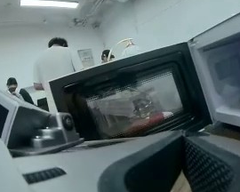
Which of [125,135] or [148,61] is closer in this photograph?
[148,61]

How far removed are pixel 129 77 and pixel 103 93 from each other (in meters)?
0.068

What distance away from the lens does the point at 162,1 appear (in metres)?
2.337

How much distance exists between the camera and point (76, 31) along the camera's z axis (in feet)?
14.397

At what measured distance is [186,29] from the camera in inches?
82.88

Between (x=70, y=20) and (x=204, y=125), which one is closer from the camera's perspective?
(x=204, y=125)

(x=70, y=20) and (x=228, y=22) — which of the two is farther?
(x=70, y=20)

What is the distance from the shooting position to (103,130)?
34.1 cm

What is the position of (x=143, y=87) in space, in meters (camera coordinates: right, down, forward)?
(0.054, -0.019, 0.319)

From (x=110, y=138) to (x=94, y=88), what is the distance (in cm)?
12.1

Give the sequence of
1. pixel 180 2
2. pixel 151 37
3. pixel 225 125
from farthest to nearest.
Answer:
pixel 151 37, pixel 180 2, pixel 225 125

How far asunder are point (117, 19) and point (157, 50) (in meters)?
4.145

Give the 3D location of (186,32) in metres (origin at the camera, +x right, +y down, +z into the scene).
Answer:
(1.203, -1.201, 2.127)

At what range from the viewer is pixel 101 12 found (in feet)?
13.391

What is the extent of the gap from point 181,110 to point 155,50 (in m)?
0.167

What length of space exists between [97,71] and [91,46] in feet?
15.326

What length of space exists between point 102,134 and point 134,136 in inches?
2.93

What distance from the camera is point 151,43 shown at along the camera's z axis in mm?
3017

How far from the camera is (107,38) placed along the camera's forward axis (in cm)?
464.1

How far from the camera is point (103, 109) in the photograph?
1.095 ft

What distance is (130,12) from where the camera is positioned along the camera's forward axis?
326.9 cm

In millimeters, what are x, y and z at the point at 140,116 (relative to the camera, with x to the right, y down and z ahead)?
(48, 51, 332)

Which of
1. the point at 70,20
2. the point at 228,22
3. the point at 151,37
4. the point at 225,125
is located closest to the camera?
the point at 228,22
